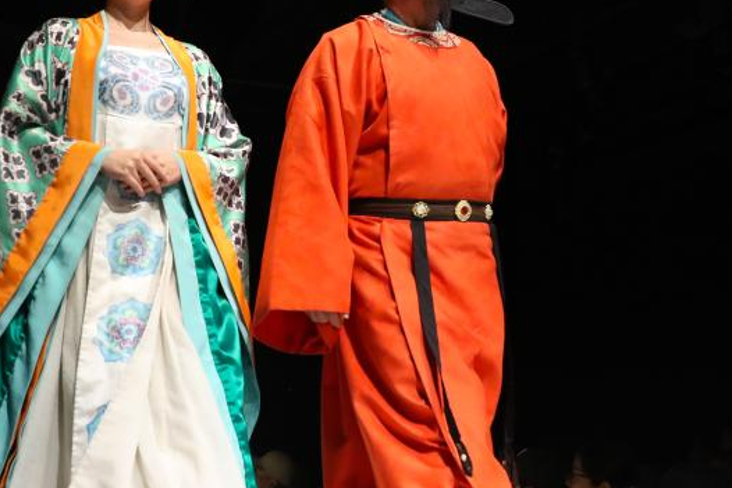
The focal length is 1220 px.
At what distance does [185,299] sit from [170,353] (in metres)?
0.14

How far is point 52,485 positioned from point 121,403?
228 mm

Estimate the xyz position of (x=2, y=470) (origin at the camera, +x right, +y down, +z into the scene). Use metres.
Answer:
(-0.77, 0.48, 2.52)

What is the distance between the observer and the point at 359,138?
2.91 meters

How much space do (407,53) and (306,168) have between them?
1.33ft

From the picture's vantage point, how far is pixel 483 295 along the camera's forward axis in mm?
2843

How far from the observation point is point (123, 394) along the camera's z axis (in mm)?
2473

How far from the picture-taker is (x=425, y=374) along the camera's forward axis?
105 inches

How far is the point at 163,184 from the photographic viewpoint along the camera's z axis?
8.79ft

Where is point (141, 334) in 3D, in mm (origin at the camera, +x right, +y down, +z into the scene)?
(-476, 193, 2555)

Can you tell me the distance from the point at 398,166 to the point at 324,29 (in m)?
3.81

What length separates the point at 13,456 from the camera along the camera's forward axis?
2.51m

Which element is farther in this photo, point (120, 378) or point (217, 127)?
point (217, 127)

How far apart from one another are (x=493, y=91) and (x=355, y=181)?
46cm

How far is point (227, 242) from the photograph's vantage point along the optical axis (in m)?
2.77

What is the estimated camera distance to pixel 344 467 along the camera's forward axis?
113 inches

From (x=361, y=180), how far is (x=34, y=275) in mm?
805

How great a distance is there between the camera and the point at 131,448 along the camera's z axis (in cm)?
242

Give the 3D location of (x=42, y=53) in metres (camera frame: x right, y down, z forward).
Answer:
(-0.77, -0.45, 2.83)
